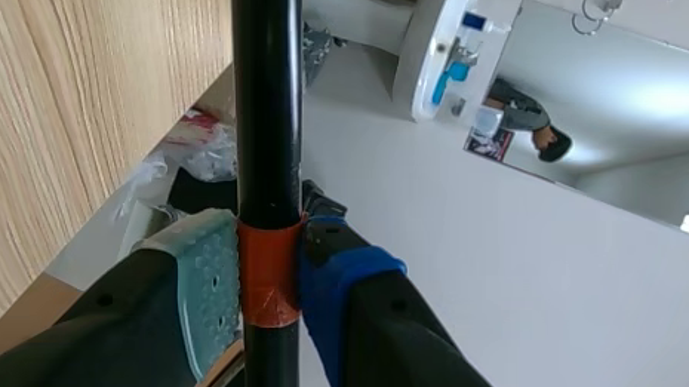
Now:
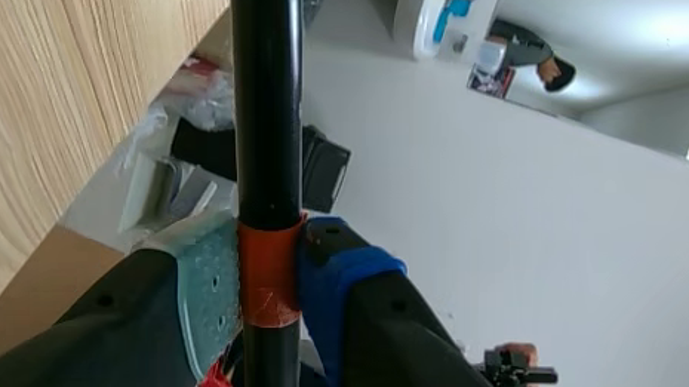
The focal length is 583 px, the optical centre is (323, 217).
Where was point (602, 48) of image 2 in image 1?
[597, 116]
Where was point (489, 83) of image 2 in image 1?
[488, 144]
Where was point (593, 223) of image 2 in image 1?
[588, 288]
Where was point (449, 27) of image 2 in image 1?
[448, 90]
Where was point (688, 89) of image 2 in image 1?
[681, 160]
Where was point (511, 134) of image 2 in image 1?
[507, 196]
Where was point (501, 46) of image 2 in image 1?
[498, 111]
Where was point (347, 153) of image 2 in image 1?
[343, 209]
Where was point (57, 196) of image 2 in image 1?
[30, 261]
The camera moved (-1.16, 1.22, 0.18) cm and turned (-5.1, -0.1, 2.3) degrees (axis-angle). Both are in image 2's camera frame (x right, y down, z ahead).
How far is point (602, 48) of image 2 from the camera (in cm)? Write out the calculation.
Same point in image 1: (597, 116)
Lens distortion: small
Without the rotation = (597, 116) rotated by (5.1, 0.1, -2.3) degrees = (598, 50)
Disparity in x = 598 - 602 = -4 px, too small to triangulate
Depth by eye ≈ 203.7 cm
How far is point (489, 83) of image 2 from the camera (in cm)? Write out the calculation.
Same point in image 1: (488, 144)
Lens distortion: small
Without the rotation = (488, 144) rotated by (5.1, 0.1, -2.3) degrees = (488, 84)
Disparity in x = 488 - 489 = -1 px, too small to triangulate
Depth by eye ≈ 212.2 cm
